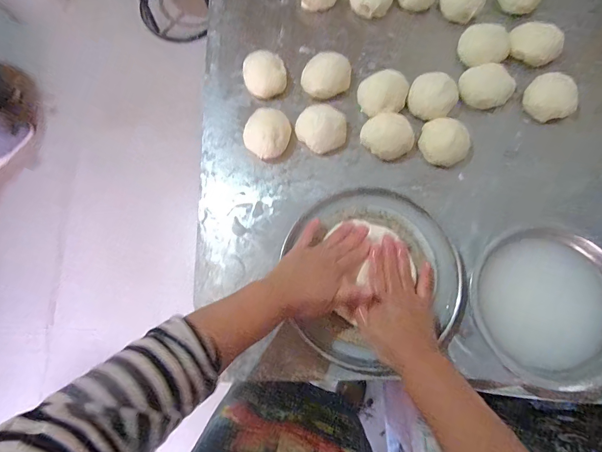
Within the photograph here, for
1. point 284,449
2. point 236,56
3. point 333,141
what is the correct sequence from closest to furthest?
point 284,449 → point 333,141 → point 236,56

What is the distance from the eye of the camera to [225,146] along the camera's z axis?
54.8 cm

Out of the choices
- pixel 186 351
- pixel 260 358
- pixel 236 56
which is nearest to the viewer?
pixel 186 351

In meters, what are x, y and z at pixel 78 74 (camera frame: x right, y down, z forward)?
(-1.226, -0.831, 1.955)

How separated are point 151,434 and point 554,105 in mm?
638

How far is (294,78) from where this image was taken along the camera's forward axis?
569 mm

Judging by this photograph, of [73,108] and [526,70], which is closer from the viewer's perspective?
[526,70]

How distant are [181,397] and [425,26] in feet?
2.063

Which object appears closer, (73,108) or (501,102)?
(501,102)

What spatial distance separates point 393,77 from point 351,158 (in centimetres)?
13.4

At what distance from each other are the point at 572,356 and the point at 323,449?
1.117 feet

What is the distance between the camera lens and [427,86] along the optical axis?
0.526 metres

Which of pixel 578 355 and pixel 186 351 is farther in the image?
pixel 578 355

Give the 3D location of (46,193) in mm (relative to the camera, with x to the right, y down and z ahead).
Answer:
(-1083, -139, 1512)

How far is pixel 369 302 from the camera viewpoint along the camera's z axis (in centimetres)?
45.9

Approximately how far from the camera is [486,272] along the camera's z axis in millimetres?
472

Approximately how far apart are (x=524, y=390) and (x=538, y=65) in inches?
19.21

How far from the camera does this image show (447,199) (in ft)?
1.697

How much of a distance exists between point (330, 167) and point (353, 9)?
0.274 m

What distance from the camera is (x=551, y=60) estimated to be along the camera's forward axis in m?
0.553

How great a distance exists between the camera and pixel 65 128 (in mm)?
1564

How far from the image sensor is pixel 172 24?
158.3 cm

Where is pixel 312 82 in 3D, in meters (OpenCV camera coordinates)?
(0.018, -0.221, 0.548)
